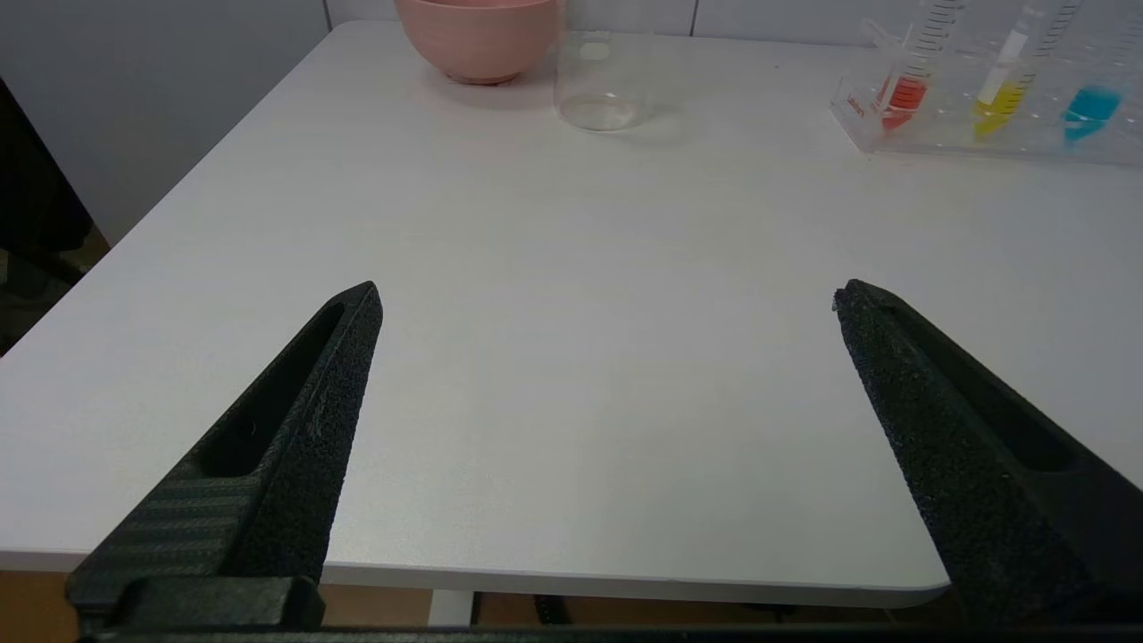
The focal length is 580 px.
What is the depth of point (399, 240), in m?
0.35
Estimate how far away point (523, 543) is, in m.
0.21
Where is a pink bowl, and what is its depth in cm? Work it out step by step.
Position in the image: (482, 38)
Edge pixels: (412, 42), (551, 42)
Span in pixels = 551 - 412 = 139 px
Physical span ≈ 11.8 cm
Distance from the camera = focal length × physical span / span in pixels = 580 × 11.8 / 139 = 49.2 cm
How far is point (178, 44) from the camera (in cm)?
66.8
